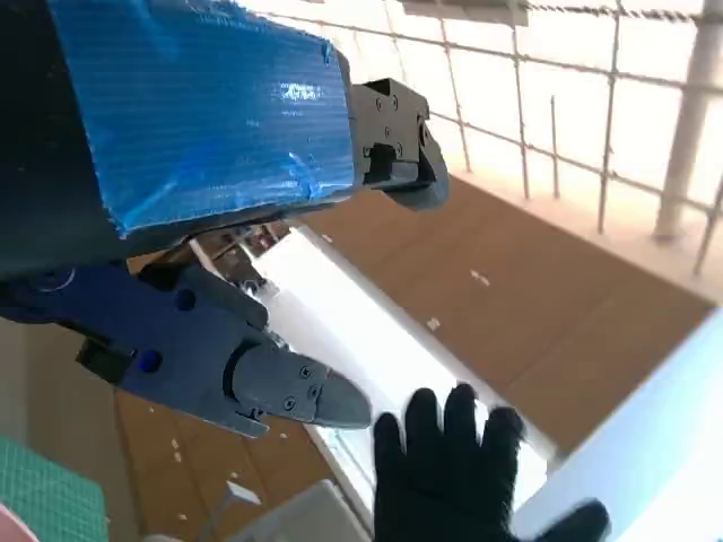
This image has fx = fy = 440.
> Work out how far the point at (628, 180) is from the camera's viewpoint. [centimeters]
roughly 246.5 centimeters
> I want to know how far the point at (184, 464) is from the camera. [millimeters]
roughly 1936 millimeters
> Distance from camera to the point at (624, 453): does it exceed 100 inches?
no
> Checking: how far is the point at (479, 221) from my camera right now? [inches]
roughly 100.9 inches
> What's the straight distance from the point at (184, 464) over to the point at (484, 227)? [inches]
roughly 76.3 inches
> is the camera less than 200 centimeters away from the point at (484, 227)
no
